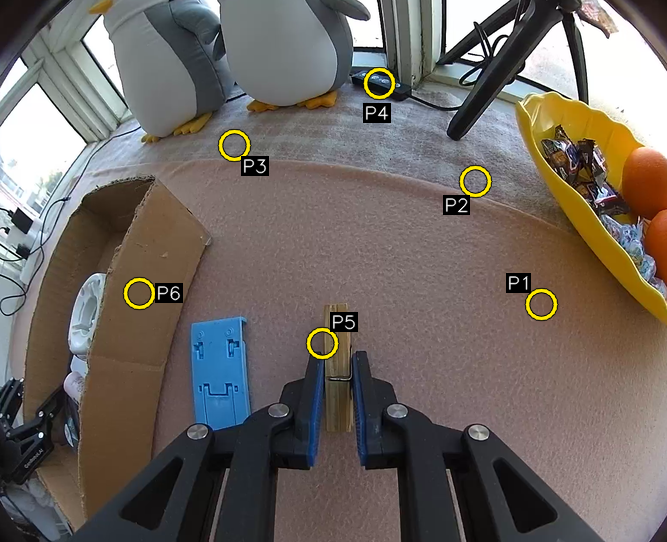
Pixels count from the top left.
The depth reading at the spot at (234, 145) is 0.232 metres.
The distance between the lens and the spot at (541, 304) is 0.119 metres.
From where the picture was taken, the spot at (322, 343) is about 0.134 metres away.
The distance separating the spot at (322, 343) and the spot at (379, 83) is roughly 0.256 metres.
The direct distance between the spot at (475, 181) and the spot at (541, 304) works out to 0.097 metres.
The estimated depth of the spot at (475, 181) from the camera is 0.165 metres.
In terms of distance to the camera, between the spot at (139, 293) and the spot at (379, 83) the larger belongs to the spot at (379, 83).
